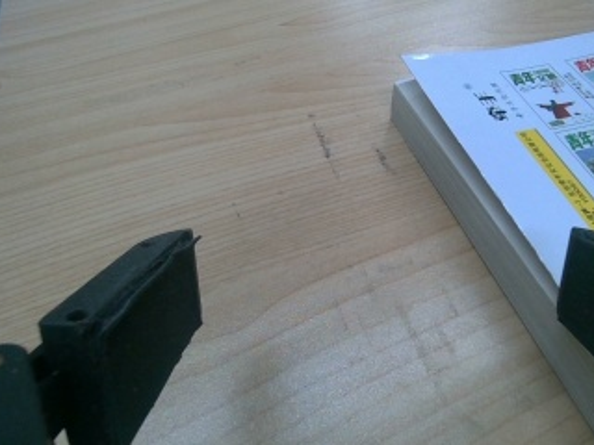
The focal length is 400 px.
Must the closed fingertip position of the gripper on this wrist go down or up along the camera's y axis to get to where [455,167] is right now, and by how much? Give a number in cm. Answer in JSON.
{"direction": "up", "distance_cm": 2.6}

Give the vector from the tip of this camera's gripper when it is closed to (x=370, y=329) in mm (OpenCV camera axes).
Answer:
(3, 28, 16)

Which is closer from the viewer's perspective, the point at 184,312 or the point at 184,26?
the point at 184,312

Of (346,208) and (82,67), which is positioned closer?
(346,208)

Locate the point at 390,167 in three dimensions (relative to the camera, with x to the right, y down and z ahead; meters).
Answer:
(0.039, -0.023, 0.163)

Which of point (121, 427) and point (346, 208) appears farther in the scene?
point (346, 208)

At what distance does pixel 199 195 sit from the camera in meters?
0.166

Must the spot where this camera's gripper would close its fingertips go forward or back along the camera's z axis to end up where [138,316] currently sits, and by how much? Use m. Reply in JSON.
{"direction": "back", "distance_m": 0.042}

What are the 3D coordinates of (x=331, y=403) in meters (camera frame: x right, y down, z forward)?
(0.010, 0.053, 0.117)

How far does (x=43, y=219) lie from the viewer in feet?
0.555

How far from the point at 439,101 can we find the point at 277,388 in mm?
112

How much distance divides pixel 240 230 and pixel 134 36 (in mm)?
155

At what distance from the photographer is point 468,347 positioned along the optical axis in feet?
0.394

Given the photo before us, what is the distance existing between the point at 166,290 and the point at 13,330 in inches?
3.92

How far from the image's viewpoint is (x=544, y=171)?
126 mm

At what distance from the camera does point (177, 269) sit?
82 mm

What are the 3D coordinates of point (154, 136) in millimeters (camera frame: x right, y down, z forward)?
(-64, -39, 188)

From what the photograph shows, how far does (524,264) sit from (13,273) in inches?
6.95

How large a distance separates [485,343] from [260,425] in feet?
0.236

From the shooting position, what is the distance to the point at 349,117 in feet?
0.596

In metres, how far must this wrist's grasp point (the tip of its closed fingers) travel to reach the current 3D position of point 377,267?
0.030

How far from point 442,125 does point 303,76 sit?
83 millimetres

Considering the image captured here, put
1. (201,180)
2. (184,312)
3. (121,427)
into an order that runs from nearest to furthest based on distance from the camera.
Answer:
1. (121,427)
2. (184,312)
3. (201,180)

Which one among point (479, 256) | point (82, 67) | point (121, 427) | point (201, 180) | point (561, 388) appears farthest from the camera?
point (82, 67)

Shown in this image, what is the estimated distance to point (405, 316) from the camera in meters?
0.128

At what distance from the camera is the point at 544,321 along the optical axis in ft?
0.363

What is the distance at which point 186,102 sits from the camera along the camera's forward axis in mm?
199
